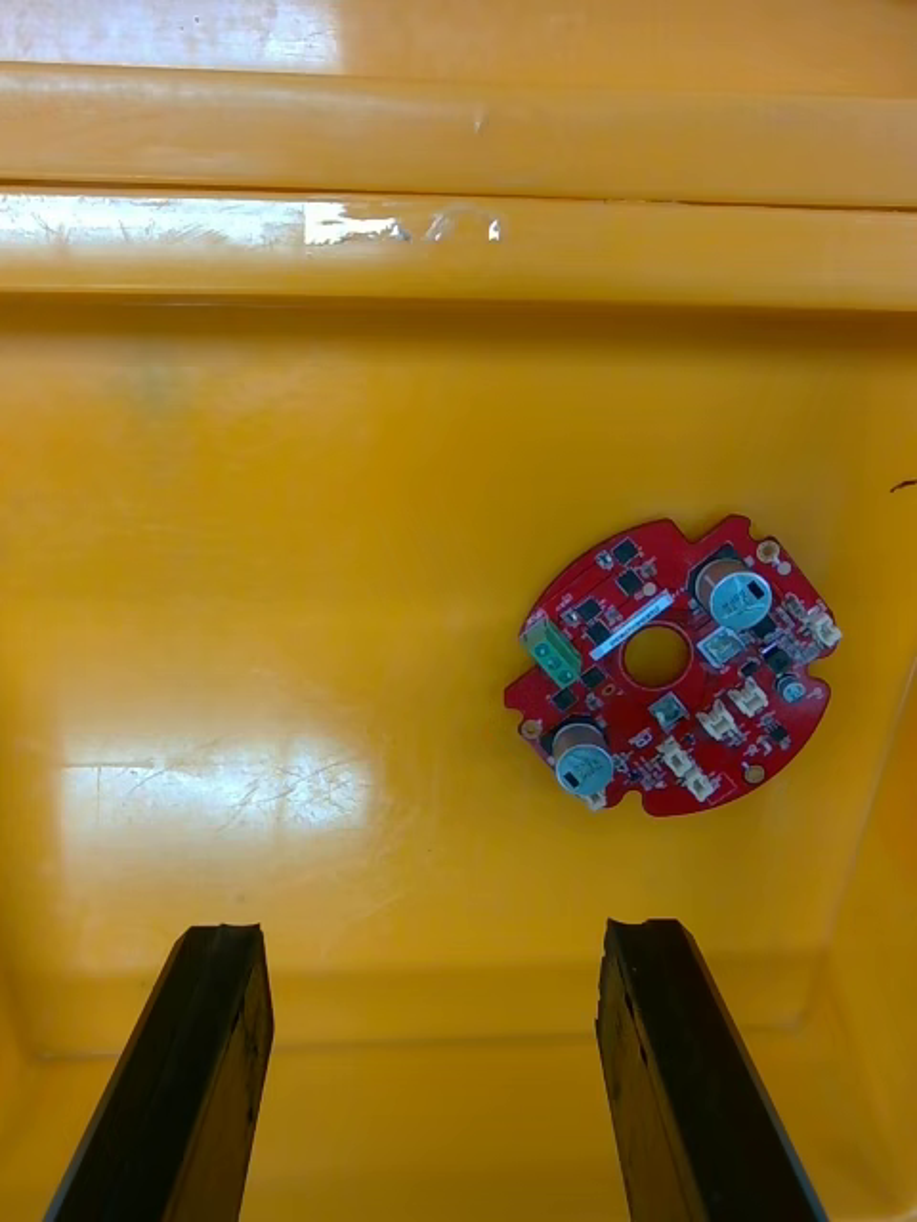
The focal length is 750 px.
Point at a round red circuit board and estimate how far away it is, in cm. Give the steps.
Position in the image: (669, 669)
Edges: (551, 766), (797, 569)
Span in the image = sqrt((797 - 551)^2 + (766 - 569)^2) = 315 px
Actual span ≈ 8.8 cm
Depth = focal length * actual span / span in the image = 750 * 8.8 / 315 = 21.0 cm
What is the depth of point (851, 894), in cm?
26.7
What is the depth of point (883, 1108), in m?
0.255
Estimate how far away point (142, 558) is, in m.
0.204
